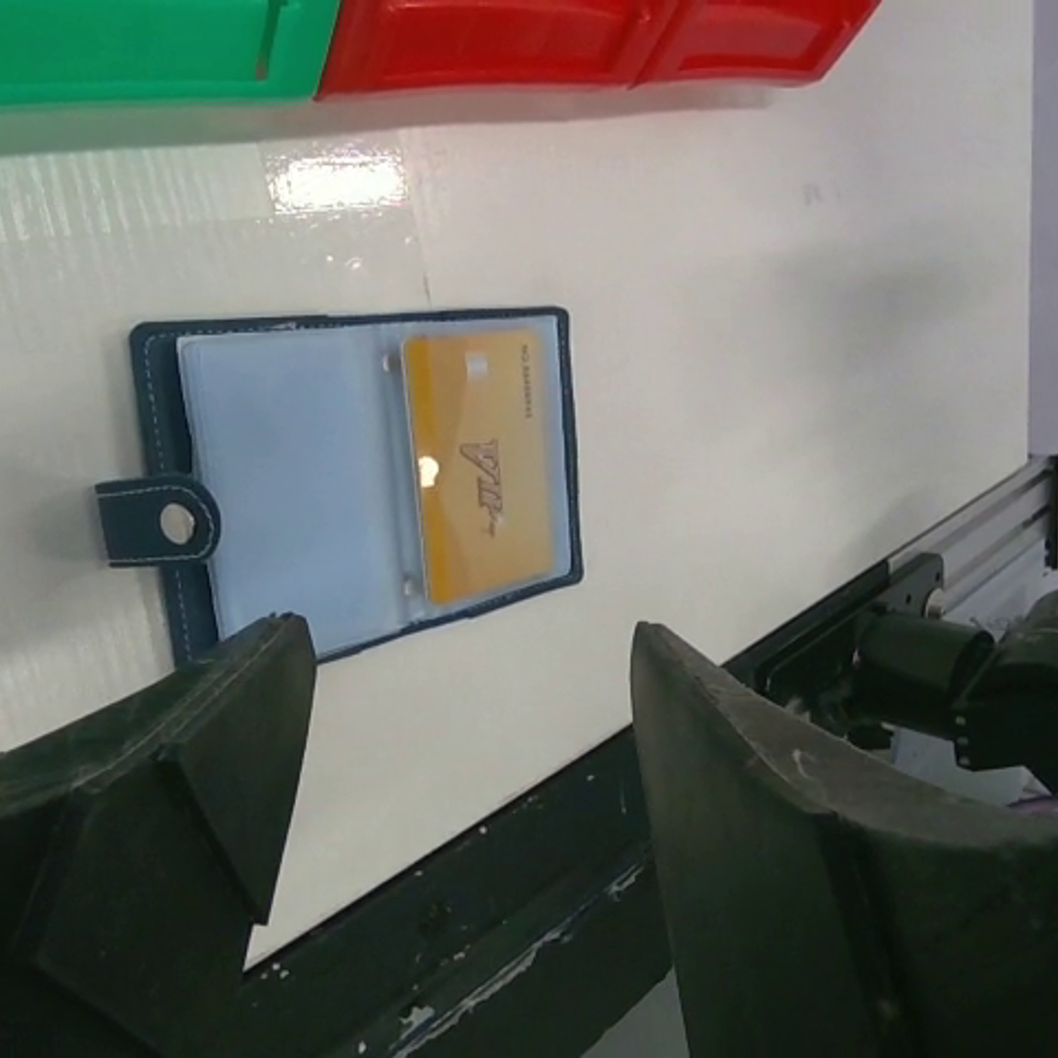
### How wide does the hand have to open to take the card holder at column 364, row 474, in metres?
0.101

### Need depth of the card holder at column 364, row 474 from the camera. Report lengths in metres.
0.262

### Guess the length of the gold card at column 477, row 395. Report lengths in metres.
0.086

